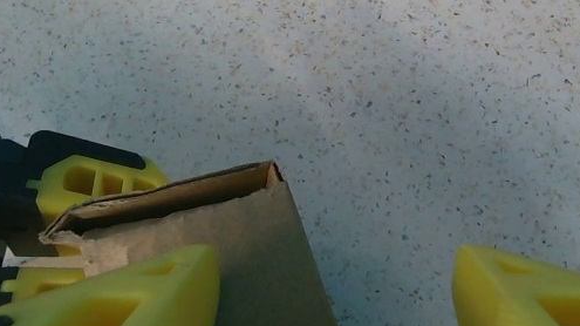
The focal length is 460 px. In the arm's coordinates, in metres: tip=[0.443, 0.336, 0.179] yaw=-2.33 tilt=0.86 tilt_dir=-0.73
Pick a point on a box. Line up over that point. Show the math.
Box: pixel (243, 269)
Spot straight below the gripper: (346, 281)
Gap right in the image ≈ -0.020 m
Gap up in the image ≈ 0.001 m
Image right, in the arm's axes = (cos(yaw), sin(yaw)) = (cos(-2.33), sin(-2.33)) = (-0.688, -0.725)
Image up, in the arm's axes = (-sin(yaw), cos(yaw)) = (0.725, -0.688)
Move = gap right × image right + gap up × image up = -0.020 × (-0.688, -0.725) + 0.001 × (0.725, -0.688) = (0.014, 0.014) m
Goal = tip + move = (0.443, 0.336) + (0.014, 0.014) = (0.457, 0.350) m
Length of the move = √(0.014² + 0.014²) = 0.01980 m
Lined up to begin with (within 0.02 m)? 0.01980 < 0.02, so yes
